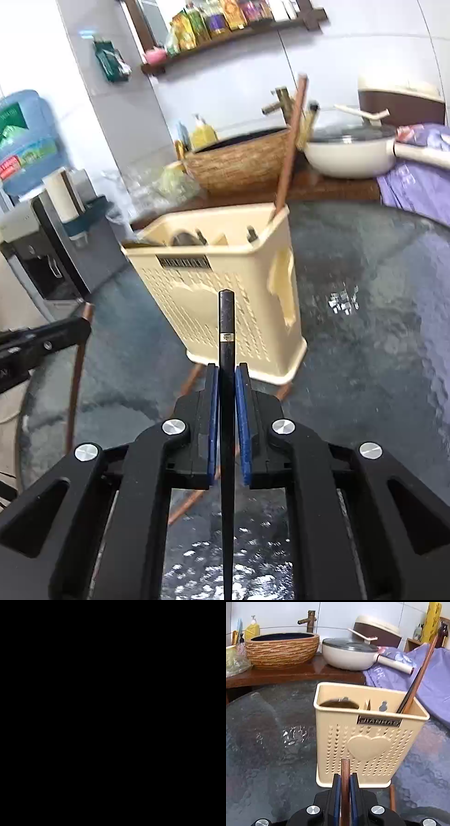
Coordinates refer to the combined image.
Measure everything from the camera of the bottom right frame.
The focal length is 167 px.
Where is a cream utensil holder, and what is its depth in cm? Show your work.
Pixel: (368, 742)
Edges: (316, 734), (416, 735)
Span in pixels = sqrt((416 - 316)**2 + (735 - 734)**2) = 100 px
True span ~ 12.9 cm
Distance from the camera = focal length * true span / span in pixels = 167 * 12.9 / 100 = 21.5 cm
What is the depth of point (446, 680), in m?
0.749
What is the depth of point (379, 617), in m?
0.950
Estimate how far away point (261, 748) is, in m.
0.321
